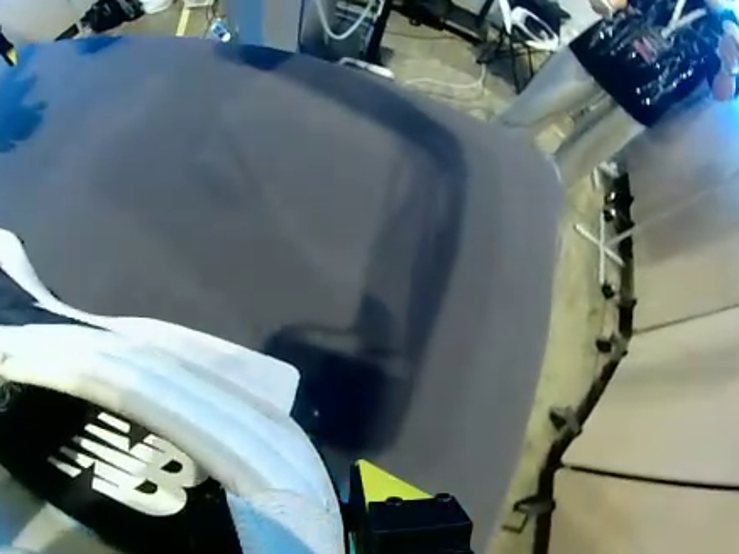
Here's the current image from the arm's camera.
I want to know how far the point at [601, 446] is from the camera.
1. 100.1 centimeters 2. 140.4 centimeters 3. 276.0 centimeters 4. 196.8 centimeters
1
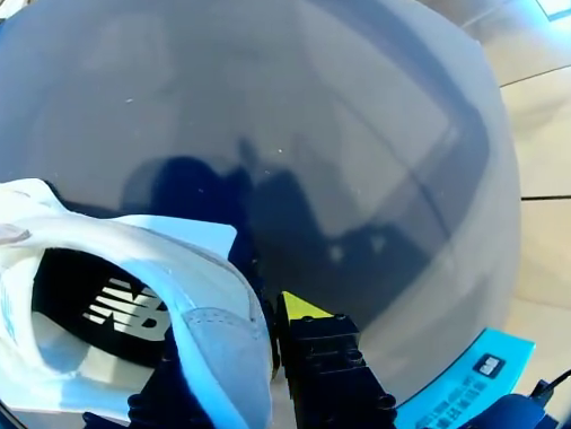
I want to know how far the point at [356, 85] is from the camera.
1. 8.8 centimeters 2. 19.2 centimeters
2
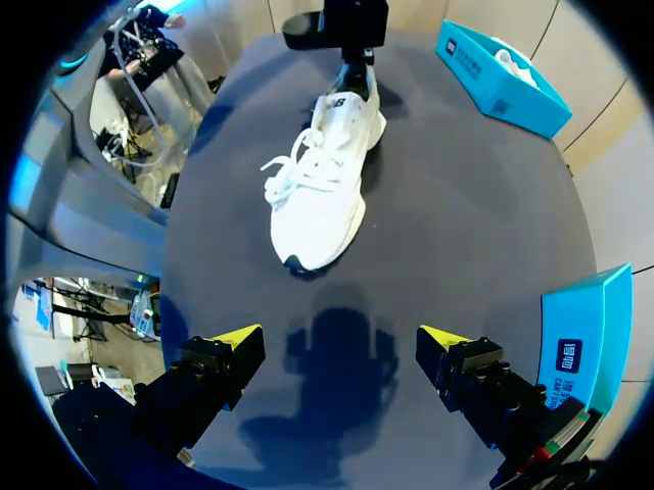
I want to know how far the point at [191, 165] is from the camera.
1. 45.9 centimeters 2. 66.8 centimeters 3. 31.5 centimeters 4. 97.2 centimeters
3
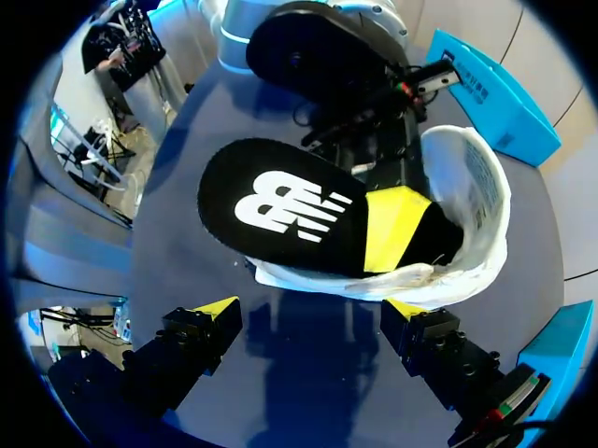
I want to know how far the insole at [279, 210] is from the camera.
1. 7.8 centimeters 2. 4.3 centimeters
1
